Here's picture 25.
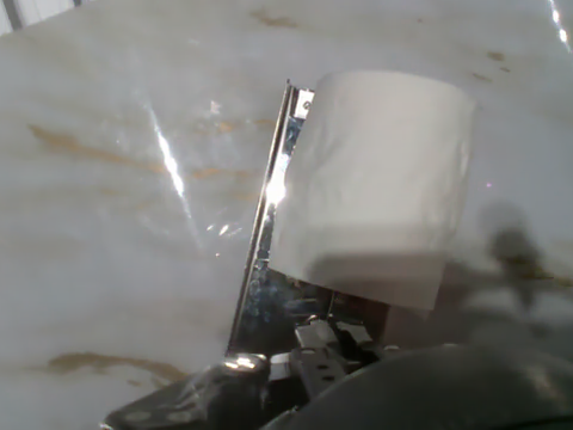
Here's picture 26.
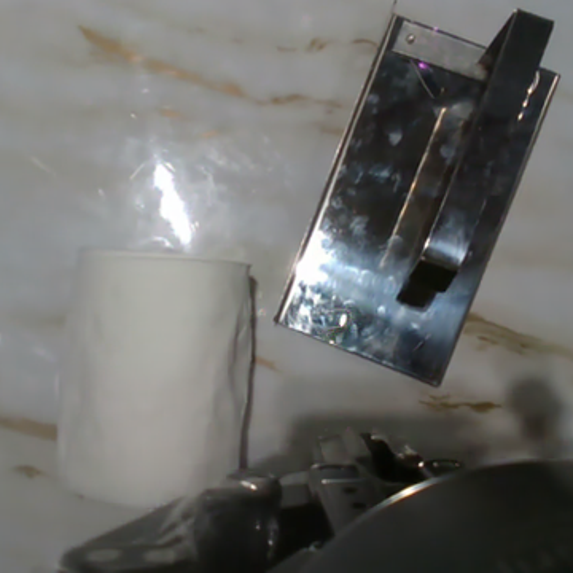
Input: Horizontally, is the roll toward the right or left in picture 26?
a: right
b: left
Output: b
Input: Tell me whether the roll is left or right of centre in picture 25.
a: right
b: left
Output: a
